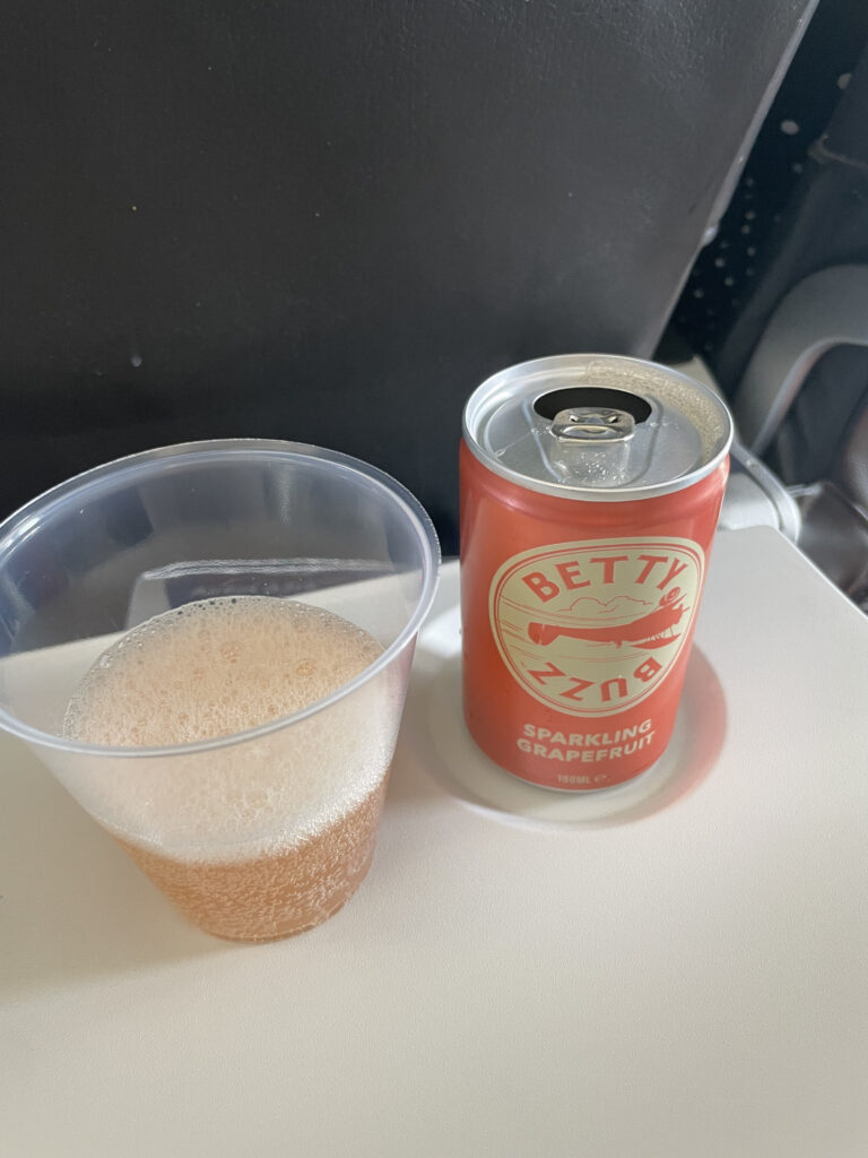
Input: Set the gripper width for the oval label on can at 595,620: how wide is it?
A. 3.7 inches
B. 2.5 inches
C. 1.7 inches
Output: C
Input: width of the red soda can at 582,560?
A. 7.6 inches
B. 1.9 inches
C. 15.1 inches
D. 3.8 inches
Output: B
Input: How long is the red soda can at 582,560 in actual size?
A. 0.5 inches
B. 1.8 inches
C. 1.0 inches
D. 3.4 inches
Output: D
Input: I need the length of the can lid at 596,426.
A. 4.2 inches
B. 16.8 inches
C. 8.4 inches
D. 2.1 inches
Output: D
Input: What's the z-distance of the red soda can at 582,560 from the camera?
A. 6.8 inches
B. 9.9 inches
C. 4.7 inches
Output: B
